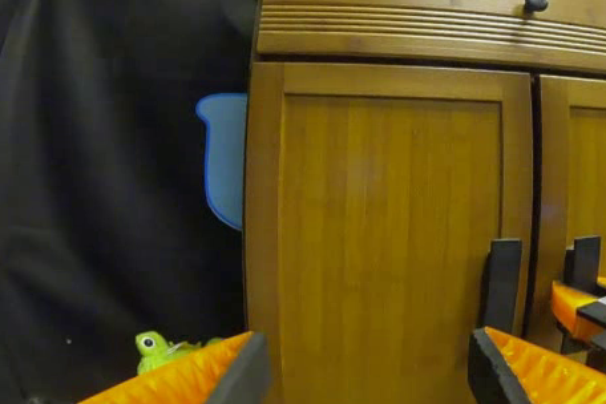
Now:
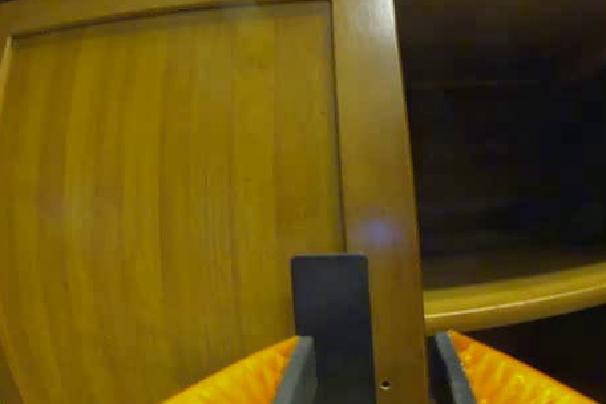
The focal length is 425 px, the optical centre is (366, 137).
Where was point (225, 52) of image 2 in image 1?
[447, 130]
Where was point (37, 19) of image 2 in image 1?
[307, 85]
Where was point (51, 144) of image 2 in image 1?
[333, 175]
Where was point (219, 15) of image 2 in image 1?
[442, 106]
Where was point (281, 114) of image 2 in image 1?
[475, 168]
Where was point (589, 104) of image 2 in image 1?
out of view
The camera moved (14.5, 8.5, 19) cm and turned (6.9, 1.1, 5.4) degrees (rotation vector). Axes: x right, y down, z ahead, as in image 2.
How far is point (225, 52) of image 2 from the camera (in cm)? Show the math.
Same point in image 1: (447, 130)
Lens distortion: too large to triangulate
Estimated depth ≈ 21.1 cm
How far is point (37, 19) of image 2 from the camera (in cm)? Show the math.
Same point in image 1: (307, 85)
Lens distortion: too large to triangulate
Estimated depth ≈ 20.4 cm
